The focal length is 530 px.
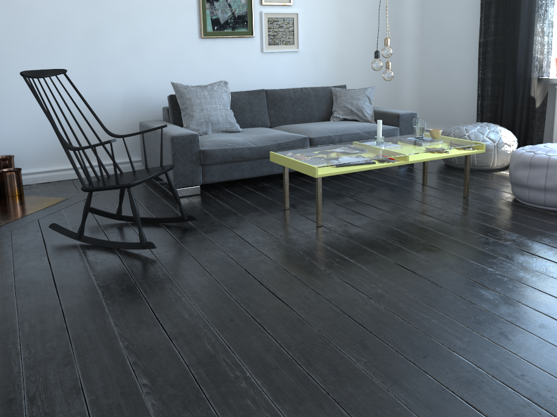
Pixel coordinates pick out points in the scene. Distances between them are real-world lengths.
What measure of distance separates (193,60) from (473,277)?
11.3 ft

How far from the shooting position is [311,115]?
17.1ft

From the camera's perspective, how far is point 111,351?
80.3 inches

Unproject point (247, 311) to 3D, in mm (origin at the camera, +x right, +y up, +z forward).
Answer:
(-131, -434, 2308)

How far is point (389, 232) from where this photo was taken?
3.20 m

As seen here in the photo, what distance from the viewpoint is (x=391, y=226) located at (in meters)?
3.32

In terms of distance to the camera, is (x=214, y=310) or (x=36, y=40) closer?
(x=214, y=310)

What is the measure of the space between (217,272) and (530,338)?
4.65 ft

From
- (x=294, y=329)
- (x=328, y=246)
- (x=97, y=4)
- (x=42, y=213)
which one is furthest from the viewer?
(x=97, y=4)

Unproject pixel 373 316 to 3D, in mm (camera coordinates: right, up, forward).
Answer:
(387, -438, 2245)

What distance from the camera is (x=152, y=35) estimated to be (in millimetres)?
4752

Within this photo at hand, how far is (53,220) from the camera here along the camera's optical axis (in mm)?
3589

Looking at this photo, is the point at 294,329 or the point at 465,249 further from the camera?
the point at 465,249

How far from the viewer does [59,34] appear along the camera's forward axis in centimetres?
440

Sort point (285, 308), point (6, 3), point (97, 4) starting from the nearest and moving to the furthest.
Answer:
point (285, 308)
point (6, 3)
point (97, 4)

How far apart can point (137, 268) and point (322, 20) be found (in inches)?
149

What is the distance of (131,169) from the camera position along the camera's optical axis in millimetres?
4956

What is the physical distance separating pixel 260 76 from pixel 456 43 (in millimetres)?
2211

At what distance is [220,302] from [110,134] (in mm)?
1539

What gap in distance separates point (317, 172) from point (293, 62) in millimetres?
2684

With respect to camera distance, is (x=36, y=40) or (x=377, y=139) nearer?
(x=377, y=139)

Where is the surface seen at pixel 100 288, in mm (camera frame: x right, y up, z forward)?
(-840, -374, 2561)

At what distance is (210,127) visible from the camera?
448cm
